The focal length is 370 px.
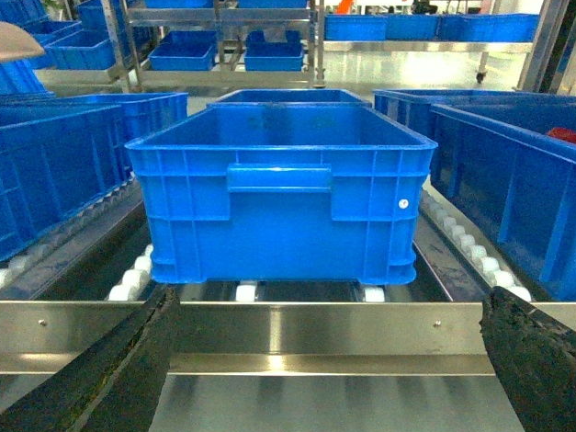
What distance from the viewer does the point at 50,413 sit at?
0.198 feet

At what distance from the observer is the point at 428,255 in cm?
46.3

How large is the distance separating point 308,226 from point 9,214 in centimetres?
40.1

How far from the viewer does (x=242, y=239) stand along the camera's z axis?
0.409 m

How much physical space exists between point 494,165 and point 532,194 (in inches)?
4.25

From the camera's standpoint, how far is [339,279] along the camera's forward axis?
1.405 feet

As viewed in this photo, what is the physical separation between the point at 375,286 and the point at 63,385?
394mm

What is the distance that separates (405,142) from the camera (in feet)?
1.509

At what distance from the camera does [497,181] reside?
0.521m

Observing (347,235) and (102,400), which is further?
(347,235)

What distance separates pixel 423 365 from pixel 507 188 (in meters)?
0.268

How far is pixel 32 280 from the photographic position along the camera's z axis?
1.362ft

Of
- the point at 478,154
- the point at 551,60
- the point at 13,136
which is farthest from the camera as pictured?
the point at 551,60

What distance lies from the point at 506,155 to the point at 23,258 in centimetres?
67.6

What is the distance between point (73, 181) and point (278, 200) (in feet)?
1.429

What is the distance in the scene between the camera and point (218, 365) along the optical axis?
394 mm

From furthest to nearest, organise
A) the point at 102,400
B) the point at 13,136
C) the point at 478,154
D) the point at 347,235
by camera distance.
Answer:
the point at 478,154 > the point at 13,136 > the point at 347,235 > the point at 102,400

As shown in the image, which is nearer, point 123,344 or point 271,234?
point 123,344

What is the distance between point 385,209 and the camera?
1.273 feet

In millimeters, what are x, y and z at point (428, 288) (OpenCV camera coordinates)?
(164, 85, 424)

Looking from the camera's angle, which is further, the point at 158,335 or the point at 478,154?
the point at 478,154

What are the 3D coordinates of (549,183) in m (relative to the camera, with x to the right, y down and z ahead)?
(0.287, -0.036, 0.397)

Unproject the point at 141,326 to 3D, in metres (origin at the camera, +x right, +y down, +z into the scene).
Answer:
(-0.032, 0.025, 0.081)
